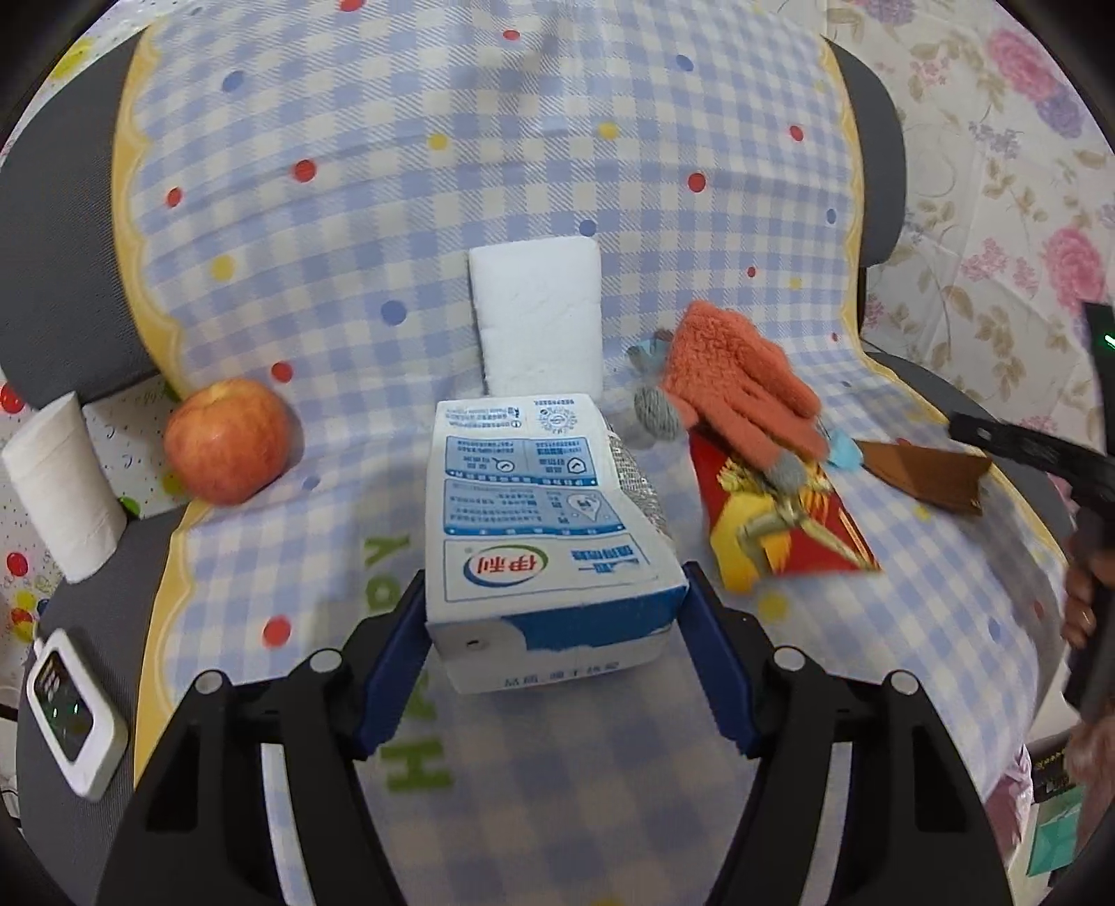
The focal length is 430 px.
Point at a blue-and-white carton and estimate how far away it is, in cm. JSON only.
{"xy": [551, 580], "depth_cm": 10.0}
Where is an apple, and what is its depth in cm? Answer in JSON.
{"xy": [226, 442], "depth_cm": 17.4}
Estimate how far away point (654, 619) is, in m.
0.105
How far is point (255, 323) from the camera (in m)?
0.192
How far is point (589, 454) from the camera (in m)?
0.152
